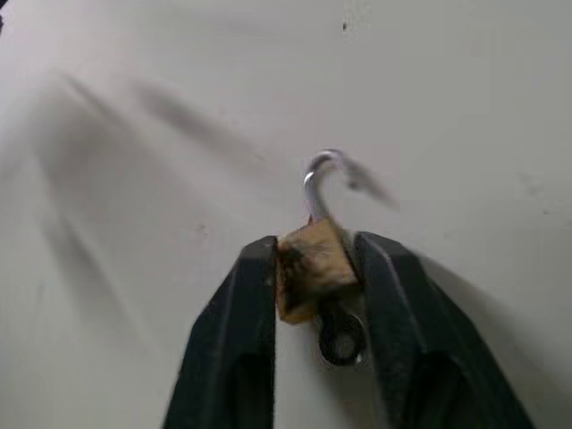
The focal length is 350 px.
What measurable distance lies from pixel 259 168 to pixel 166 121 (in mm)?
75

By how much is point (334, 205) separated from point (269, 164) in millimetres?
34

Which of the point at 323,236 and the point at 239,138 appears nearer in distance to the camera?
the point at 323,236

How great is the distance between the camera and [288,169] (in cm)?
13.0

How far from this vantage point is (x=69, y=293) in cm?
16.3

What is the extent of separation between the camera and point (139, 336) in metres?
0.131

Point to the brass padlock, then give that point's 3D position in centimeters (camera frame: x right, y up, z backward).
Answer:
(308, 269), at (0.7, -1.5, -9.7)

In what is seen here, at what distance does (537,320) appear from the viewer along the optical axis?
0.081 m

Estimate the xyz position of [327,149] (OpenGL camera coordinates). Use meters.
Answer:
(0.016, 0.023, -0.125)

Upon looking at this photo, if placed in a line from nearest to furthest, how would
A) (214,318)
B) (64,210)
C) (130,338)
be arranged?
(214,318)
(130,338)
(64,210)

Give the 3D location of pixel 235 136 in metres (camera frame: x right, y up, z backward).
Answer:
(-0.020, 0.034, -0.153)

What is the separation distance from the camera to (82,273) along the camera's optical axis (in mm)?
164

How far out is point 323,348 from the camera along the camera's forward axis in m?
0.097

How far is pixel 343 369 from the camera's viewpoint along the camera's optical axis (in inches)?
3.73

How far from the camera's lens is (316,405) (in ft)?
0.299

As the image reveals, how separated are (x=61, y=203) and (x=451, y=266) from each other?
20.4cm

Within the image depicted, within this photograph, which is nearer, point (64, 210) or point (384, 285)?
point (384, 285)

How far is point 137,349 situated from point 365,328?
86mm
